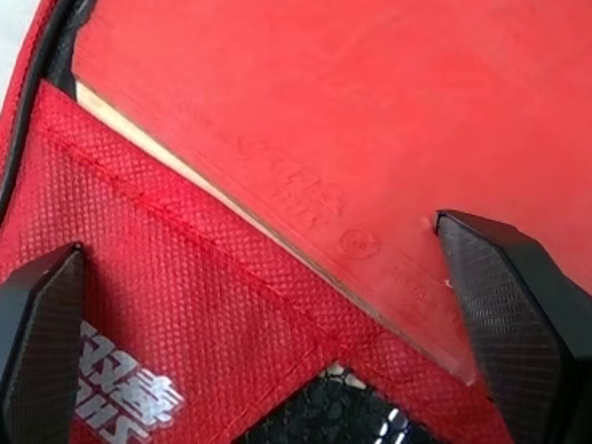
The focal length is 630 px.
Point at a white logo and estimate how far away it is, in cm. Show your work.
Pixel: (129, 390)
Edges: (90, 429), (135, 361)
Size in the image = √((135 - 90)² + (429 - 361)²) = 82 px
Real size ≈ 1.8 cm
Depth = focal length · real size / size in the image = 630 · 1.8 / 82 = 13.8 cm
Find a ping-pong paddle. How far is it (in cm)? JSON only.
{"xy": [448, 39], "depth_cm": 16.5}
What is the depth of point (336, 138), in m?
0.158
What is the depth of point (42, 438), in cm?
9.7
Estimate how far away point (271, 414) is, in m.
0.142
